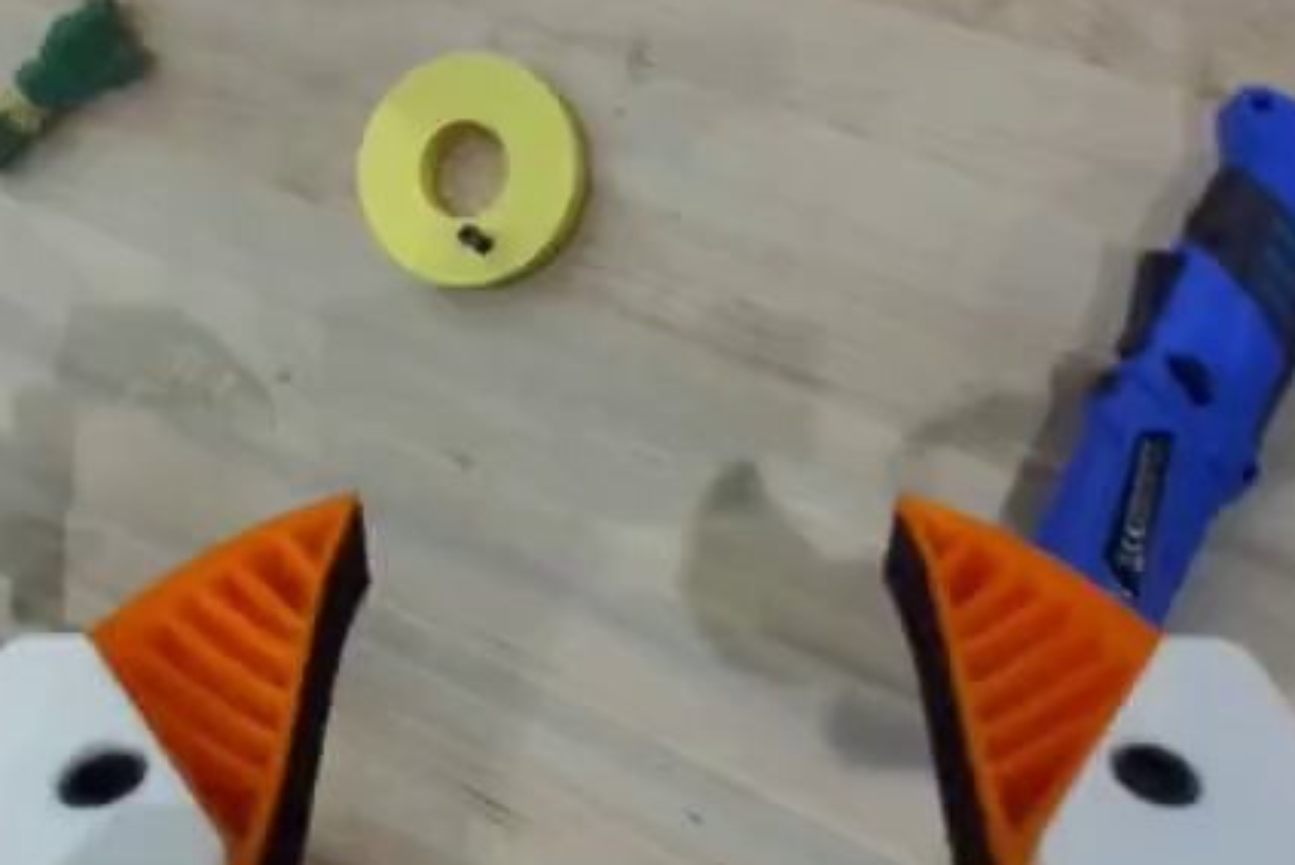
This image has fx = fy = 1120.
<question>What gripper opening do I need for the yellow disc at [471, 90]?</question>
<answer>around 8.6 centimetres</answer>
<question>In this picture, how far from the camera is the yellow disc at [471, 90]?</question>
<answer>around 42.2 centimetres</answer>
